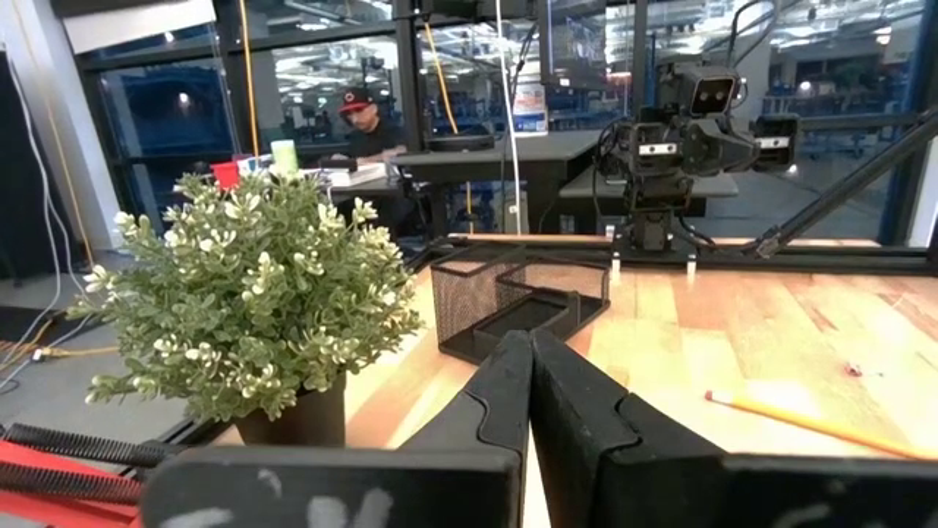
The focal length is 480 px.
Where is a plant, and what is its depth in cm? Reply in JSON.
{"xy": [241, 299], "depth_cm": 25.8}
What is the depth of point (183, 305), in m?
0.248
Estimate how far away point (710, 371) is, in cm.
44.4
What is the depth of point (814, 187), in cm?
310.6
